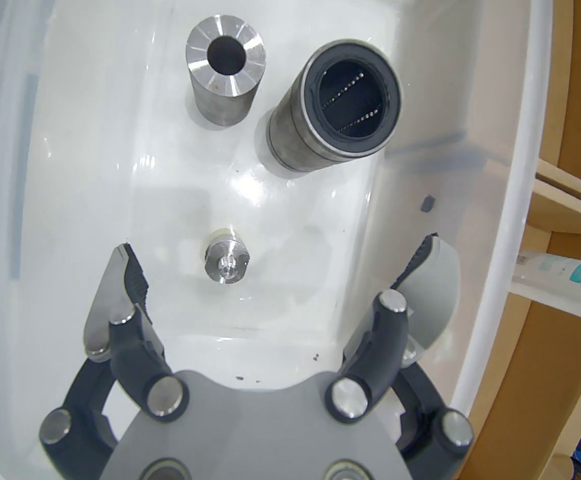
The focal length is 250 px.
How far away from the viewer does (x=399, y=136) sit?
0.572 feet

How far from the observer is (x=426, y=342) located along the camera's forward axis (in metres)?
0.09

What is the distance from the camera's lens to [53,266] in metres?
0.14

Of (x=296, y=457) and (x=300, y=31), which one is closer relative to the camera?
(x=296, y=457)

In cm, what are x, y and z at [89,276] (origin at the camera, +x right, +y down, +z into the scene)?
(-13.5, 2.5, 15.0)

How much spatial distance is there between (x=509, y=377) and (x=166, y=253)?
0.37 meters

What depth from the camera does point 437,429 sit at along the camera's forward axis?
0.230ft

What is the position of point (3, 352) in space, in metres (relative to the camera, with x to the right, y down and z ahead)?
(-0.201, 0.080, 0.143)

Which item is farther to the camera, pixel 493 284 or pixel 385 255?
pixel 385 255

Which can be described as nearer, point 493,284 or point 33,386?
point 493,284

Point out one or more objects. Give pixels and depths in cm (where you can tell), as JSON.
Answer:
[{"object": "dark bore", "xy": [226, 55], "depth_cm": 11.0}, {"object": "small silver hexagonal fitting", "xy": [226, 263], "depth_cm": 12.7}, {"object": "clear plastic tub", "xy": [512, 171]}, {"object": "larger black-ended metal linear bearing", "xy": [338, 116], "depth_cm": 14.6}]

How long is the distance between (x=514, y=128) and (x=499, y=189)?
0.03 metres

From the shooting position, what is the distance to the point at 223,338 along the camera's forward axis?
18.7 cm

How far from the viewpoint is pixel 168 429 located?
0.167 feet

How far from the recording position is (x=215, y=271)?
5.03 inches

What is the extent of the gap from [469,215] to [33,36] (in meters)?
0.27

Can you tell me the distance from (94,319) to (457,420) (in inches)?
4.73

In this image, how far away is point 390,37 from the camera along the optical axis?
0.18 meters
